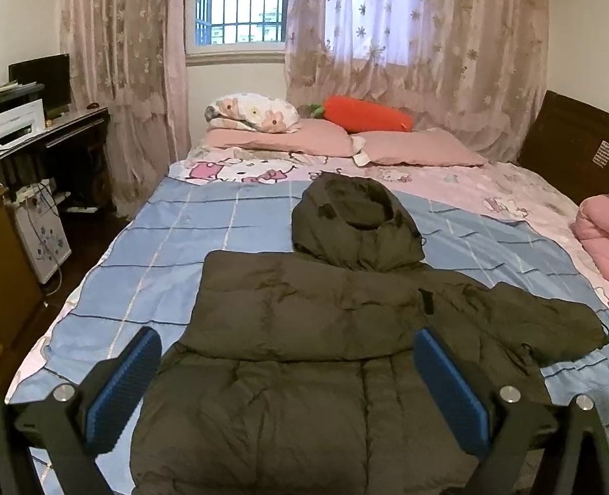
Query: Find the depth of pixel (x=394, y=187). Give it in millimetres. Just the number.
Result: 1063
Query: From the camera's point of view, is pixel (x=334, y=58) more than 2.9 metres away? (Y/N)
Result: N
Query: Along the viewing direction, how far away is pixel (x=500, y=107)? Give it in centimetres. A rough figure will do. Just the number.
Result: 148
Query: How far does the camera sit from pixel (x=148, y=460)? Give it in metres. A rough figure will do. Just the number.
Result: 0.24
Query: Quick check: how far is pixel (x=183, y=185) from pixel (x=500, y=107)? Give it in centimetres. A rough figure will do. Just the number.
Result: 182
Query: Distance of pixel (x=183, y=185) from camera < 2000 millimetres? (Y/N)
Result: Y
